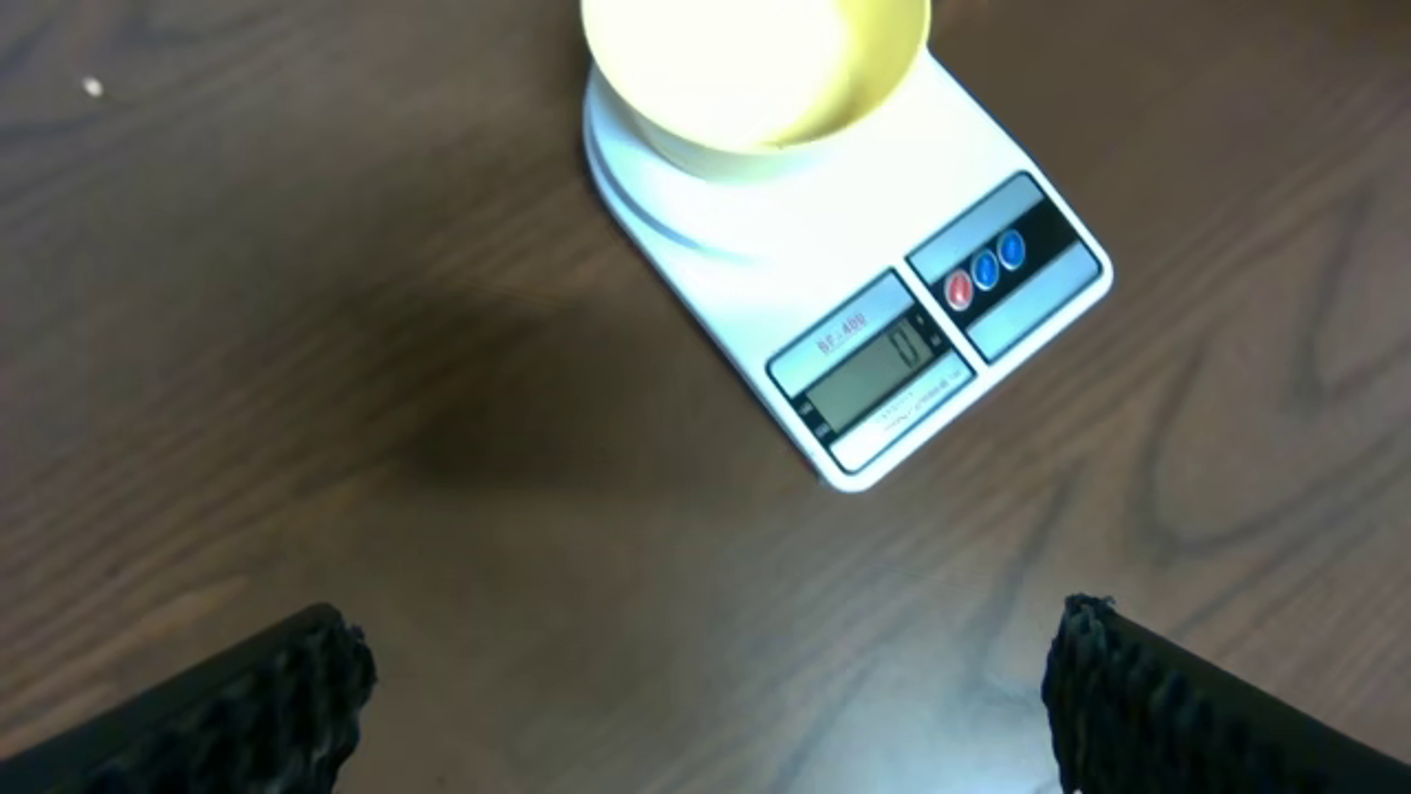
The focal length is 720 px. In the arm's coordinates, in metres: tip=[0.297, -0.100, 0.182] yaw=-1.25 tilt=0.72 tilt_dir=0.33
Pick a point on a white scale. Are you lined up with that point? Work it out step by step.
White scale: pixel (878, 274)
Spot straight below the gripper: (708, 611)
Error right in the picture ≈ 0.067 m
Error up in the picture ≈ 0.131 m
Picture right, in the arm's axes = (cos(yaw), sin(yaw)) = (cos(-1.25), sin(-1.25)) = (0.315, -0.949)
Picture up, in the arm's axes = (-sin(yaw), cos(yaw)) = (0.949, 0.315)
Move = error right × picture right + error up × picture up = 0.067 × (0.315, -0.949) + 0.131 × (0.949, 0.315) = (0.145, -0.022) m
Target = tip + move = (0.297, -0.100) + (0.145, -0.022) = (0.442, -0.122) m
Length of the move = √(0.145² + (-0.022)²) = 0.147 m
Lined up (within 0.02 m)? 0.147 ≥ 0.02, so no
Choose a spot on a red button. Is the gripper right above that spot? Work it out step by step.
Red button: pixel (957, 283)
Spot straight below the gripper: (708, 611)
Error right in the picture ≈ 0.099 m
Error up in the picture ≈ 0.128 m
Picture right, in the arm's axes = (cos(yaw), sin(yaw)) = (cos(-1.25), sin(-1.25)) = (0.315, -0.949)
Picture up, in the arm's axes = (-sin(yaw), cos(yaw)) = (0.949, 0.315)
Move = error right × picture right + error up × picture up = 0.099 × (0.315, -0.949) + 0.128 × (0.949, 0.315) = (0.153, -0.054) m
Target = tip + move = (0.297, -0.100) + (0.153, -0.054) = (0.450, -0.154) m
Length of the move = √(0.153² + (-0.054)²) = 0.162 m
Lined up (within 0.02 m)? 0.162 ≥ 0.02, so no
